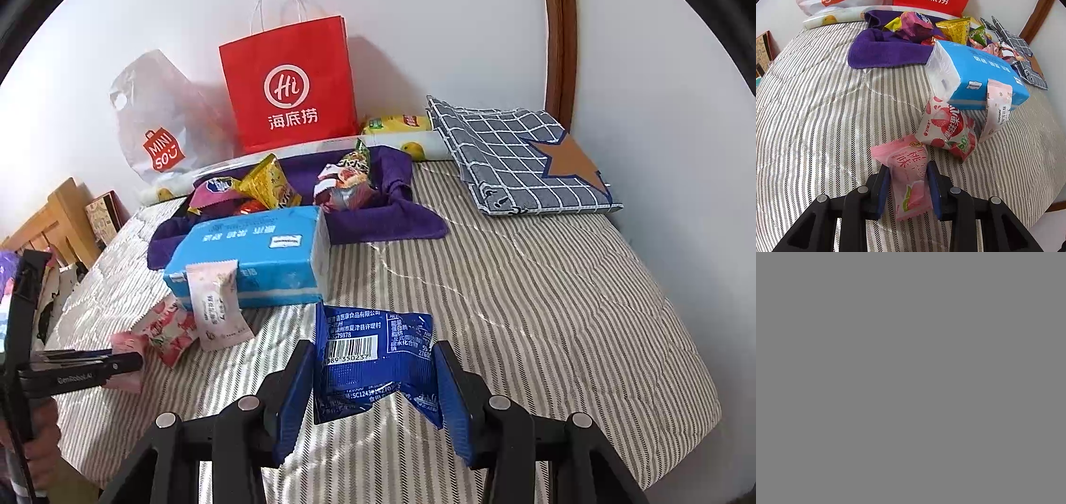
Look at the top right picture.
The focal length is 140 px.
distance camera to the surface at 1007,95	13.4 cm
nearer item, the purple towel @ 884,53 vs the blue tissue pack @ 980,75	The blue tissue pack
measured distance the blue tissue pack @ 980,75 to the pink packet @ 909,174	12.4 cm
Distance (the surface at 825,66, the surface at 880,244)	24.6 cm
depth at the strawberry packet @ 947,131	12.7 cm
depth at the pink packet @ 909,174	10.0 cm
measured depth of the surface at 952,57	13.6 cm
